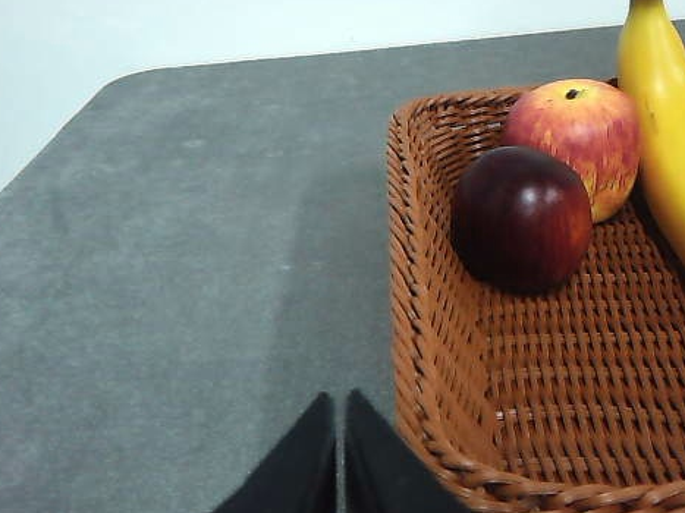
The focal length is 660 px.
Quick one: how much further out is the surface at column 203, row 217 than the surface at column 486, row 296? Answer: 114 millimeters
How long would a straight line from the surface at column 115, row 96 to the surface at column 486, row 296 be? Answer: 495 millimeters
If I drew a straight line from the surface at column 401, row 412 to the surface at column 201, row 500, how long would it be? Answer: 99 millimeters
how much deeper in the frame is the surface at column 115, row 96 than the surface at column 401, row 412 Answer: 472 millimeters
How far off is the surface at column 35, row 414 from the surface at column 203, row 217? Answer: 169 millimeters
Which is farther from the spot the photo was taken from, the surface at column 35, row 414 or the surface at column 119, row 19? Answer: the surface at column 119, row 19
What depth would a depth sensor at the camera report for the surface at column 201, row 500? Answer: 250 millimeters
